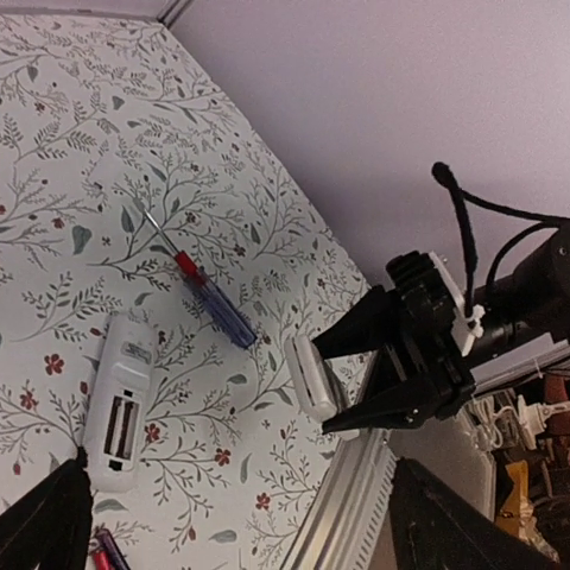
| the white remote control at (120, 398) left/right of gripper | left |
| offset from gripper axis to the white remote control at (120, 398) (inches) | left by 3.5; down by 4.5 |
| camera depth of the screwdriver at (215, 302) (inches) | 16.0 |
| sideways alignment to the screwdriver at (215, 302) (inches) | left by 1.0 |
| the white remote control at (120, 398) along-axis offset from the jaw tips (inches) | 6.1 |
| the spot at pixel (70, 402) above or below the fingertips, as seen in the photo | above |
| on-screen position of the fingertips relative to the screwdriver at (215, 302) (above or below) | below |
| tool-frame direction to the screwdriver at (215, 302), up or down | down |
